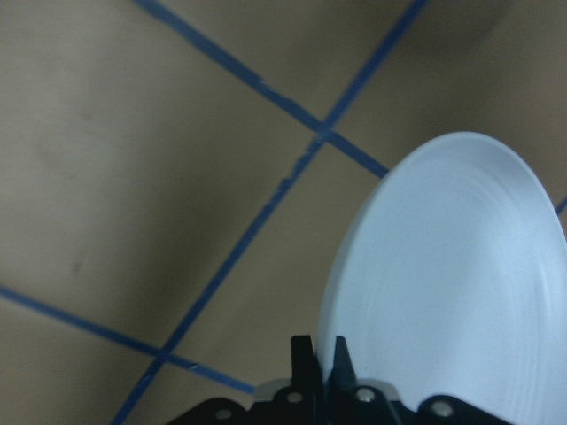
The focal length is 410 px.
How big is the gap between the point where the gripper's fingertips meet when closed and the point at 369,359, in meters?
0.062

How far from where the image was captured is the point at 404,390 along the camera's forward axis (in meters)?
0.225

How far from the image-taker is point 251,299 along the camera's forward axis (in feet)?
1.074

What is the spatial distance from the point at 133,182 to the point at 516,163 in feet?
0.778

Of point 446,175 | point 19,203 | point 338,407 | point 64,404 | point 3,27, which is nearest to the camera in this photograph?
point 338,407

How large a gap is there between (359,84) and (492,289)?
163 millimetres

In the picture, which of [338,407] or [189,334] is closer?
[338,407]

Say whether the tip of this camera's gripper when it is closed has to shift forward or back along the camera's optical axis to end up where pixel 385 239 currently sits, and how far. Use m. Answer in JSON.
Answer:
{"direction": "forward", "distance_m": 0.054}

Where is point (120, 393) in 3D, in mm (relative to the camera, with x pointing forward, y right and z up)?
(322, -132, -143)

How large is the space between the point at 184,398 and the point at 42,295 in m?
0.140

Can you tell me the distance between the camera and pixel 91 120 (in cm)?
25.9

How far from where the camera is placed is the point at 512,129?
34.4cm

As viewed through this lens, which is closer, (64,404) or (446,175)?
(446,175)

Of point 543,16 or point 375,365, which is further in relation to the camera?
point 543,16

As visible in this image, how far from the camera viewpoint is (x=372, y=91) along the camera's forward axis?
11.80 inches

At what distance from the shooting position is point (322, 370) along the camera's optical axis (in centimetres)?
13.3

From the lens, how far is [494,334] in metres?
0.239

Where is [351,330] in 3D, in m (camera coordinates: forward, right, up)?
(0.206, 0.032, -0.060)

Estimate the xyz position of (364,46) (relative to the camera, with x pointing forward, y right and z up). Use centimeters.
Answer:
(28.8, 5.4, 11.6)

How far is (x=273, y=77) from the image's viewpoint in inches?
10.94

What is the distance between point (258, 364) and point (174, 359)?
6.9cm

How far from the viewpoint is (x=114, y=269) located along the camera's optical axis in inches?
11.55

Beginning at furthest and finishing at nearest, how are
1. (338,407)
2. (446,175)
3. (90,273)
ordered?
1. (90,273)
2. (446,175)
3. (338,407)

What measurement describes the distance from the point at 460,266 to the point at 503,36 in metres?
0.202

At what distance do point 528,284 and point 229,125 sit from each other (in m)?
0.212

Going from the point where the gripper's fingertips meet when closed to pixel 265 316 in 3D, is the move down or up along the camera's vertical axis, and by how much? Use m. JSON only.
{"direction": "down", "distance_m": 0.027}

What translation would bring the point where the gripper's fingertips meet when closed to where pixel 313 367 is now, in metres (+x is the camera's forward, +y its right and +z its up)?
(-0.025, -0.003, 0.007)
